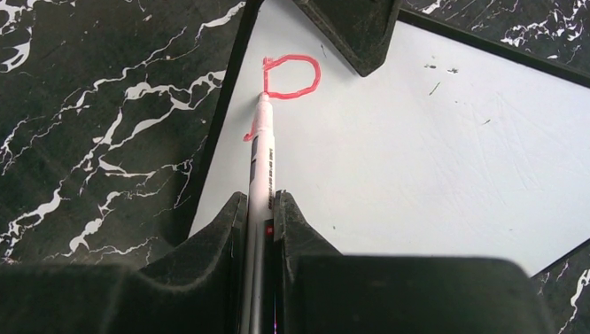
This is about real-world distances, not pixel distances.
How distant is the spot at (382, 81) from the spot at (224, 252)? 13.3cm
How distant is the spot at (349, 94) from the spot at (106, 15)? 22.6cm
How distant is the spot at (92, 200) from the spot at (194, 159)? 8.2cm
For this image, is the camera closer to the spot at (106, 15) or not, when compared with the spot at (382, 81)? nope
For the spot at (194, 159) and the spot at (349, 94), which is farther from the camera? the spot at (194, 159)
Can you tell how far the spot at (224, 252) is from the camera? 8.9cm
What's the distance to the spot at (92, 200) from the camera position? 28.5cm
